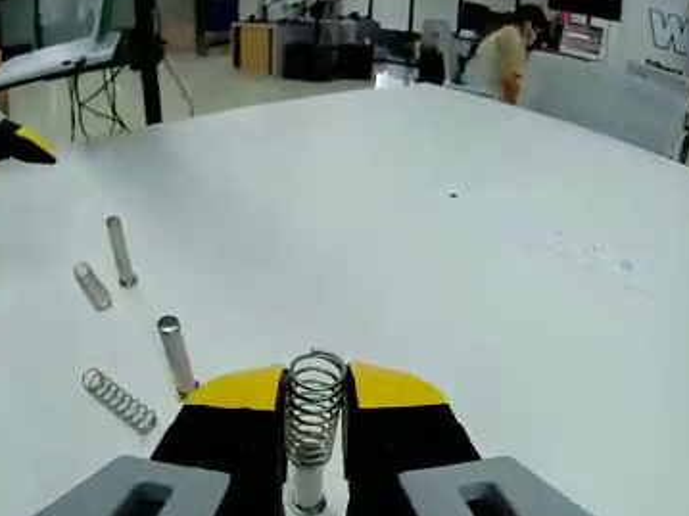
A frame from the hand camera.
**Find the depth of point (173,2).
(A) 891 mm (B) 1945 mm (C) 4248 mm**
C

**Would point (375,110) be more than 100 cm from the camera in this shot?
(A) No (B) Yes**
A

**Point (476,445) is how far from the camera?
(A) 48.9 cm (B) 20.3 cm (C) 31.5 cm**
B

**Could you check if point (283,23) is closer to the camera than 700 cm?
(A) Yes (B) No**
A

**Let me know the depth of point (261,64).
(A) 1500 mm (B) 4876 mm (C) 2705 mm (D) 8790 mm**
B

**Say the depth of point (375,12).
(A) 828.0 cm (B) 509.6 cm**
B

